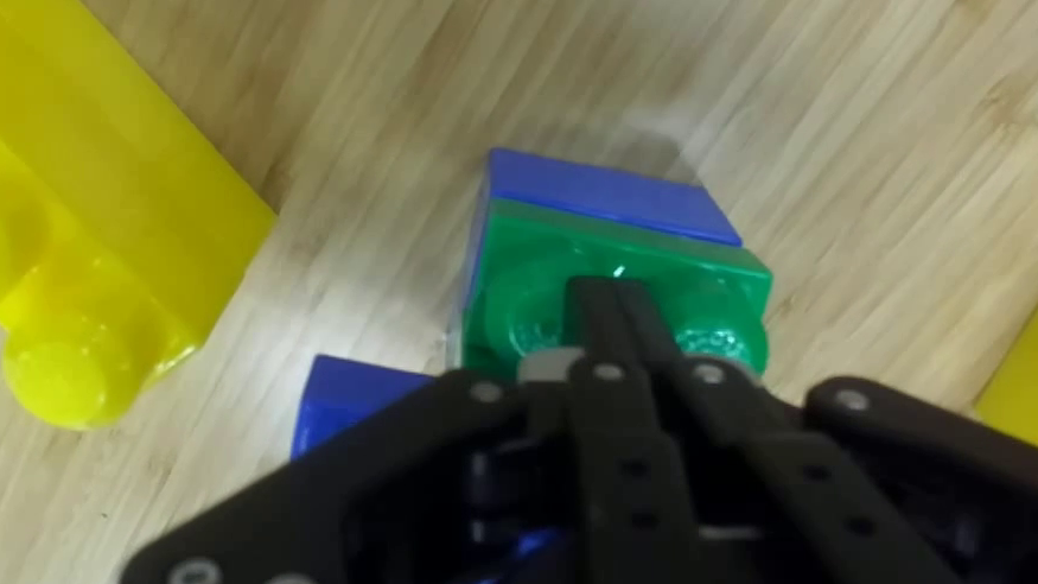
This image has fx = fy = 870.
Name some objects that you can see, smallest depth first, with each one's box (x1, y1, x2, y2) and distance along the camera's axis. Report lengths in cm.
- green toy block: [461, 201, 772, 379]; 17.5 cm
- blue toy block: [485, 148, 741, 247]; 21.7 cm

